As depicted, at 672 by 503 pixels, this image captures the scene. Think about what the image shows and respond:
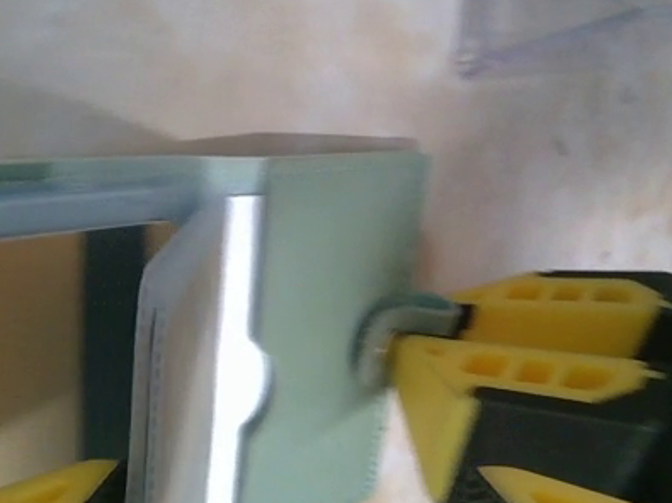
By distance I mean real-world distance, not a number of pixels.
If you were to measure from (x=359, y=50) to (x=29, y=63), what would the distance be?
7.7cm

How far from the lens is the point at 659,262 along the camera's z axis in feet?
1.158

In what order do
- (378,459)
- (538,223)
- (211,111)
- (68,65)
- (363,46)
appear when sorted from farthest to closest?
(538,223), (378,459), (363,46), (211,111), (68,65)

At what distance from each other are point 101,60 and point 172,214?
3.0 cm

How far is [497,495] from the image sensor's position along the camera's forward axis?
0.268 feet

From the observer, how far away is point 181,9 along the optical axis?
118mm

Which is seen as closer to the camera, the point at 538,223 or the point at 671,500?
the point at 671,500

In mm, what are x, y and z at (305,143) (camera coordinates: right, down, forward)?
(-7, -24, 150)

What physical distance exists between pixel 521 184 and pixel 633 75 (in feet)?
0.272

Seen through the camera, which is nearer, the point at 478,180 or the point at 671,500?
the point at 671,500

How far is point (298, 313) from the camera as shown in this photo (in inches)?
6.01

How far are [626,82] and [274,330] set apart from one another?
0.623ft

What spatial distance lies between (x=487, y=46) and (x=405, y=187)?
5.0cm

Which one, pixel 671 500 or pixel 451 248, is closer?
pixel 671 500

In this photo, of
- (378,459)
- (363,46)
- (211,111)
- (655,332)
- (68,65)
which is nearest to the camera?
(68,65)

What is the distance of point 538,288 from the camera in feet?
0.649

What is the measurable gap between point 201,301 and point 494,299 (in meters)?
0.104

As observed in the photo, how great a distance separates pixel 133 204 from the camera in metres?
0.116

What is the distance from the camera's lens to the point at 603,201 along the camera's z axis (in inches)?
11.00

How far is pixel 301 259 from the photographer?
15.0 centimetres

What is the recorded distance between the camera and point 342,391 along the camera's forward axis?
17.3 centimetres

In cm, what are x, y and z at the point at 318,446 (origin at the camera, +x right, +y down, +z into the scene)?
(-0.5, 5.0, 17.2)

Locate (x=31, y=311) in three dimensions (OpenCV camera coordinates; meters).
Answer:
(-0.051, 0.010, 0.110)
